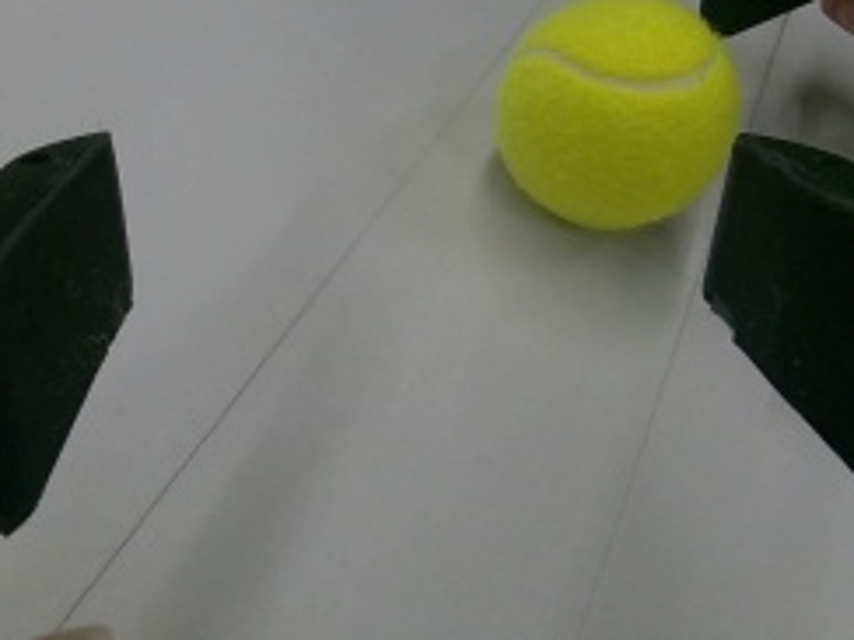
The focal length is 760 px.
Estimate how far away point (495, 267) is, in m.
0.219
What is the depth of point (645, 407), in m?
0.202
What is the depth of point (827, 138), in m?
0.294
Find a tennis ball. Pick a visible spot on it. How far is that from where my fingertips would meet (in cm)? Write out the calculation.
Where the fingertips would meet: at (404, 212), depth ≈ 10.8 cm
Tennis ball: at (621, 92), depth ≈ 18.9 cm
Forward = object depth - fingertip depth = 18.9 - 10.8 = 8.1 cm
Right of the fingertips ≈ 5.8 cm
Down from the fingertips ≈ -3.3 cm
Straight-line distance = sqrt(forward^2 + right^2 + down^2) = sqrt(8.1^2 + 5.8^2 + (-3.3)^2) = 10.5 cm
